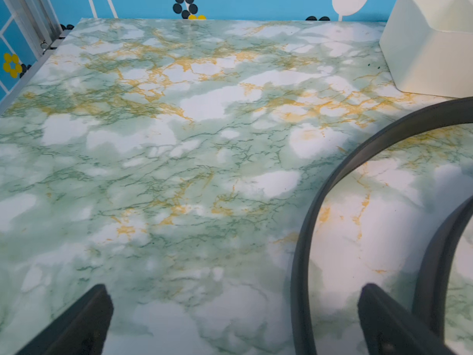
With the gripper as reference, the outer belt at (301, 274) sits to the right.
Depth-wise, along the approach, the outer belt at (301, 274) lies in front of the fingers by 4.1 cm.
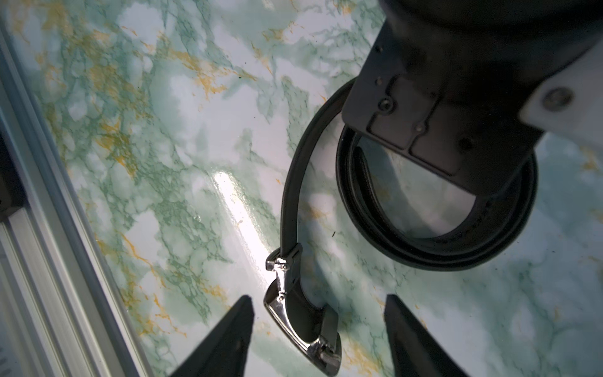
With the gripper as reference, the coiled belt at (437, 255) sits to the right.
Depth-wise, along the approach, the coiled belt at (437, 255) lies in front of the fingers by 4.3 cm.
